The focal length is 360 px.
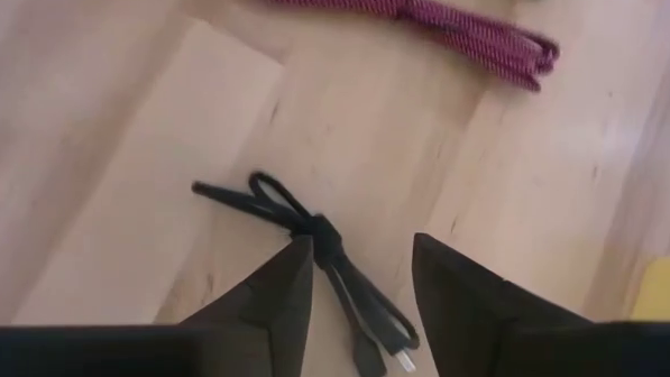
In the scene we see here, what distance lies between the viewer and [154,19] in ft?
0.459

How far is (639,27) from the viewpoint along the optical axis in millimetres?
222

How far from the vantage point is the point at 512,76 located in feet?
0.574

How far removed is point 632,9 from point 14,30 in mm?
312

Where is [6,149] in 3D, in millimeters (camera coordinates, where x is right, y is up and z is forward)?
(-114, 13, 124)

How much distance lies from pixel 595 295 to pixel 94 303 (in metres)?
0.246

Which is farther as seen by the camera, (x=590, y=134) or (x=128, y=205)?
(x=590, y=134)

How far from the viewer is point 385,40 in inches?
6.68

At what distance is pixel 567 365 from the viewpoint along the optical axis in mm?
48

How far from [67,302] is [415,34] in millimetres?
183

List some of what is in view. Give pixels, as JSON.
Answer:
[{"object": "short black USB cable", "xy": [326, 244]}]

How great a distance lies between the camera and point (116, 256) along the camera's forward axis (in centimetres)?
13.4

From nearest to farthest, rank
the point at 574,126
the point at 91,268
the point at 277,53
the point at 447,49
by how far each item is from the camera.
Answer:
1. the point at 91,268
2. the point at 277,53
3. the point at 447,49
4. the point at 574,126

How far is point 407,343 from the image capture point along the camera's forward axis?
16.2 centimetres

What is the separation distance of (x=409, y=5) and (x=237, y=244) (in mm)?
126

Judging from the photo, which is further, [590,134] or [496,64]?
[590,134]

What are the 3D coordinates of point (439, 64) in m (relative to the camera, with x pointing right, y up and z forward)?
(0.051, 0.061, 0.178)

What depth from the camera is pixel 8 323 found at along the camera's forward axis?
12.3 cm
